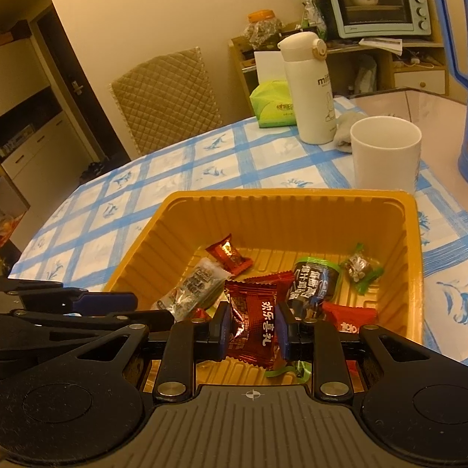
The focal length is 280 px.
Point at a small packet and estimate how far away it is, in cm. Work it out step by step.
Pixel: (223, 250)
Endpoints: (218, 241), (242, 271)
Size in the image = sqrt((242 - 218)**2 + (271 - 241)**2) = 38 px
True size ~ 4.3 cm
Distance = focal length * true size / size in the image = 280 * 4.3 / 38 = 31.7 cm
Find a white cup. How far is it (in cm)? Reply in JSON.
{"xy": [394, 152], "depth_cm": 24.4}
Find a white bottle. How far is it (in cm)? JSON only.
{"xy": [304, 51], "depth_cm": 32.9}
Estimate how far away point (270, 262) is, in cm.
29.8
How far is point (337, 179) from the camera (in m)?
0.365
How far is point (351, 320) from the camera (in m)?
0.204
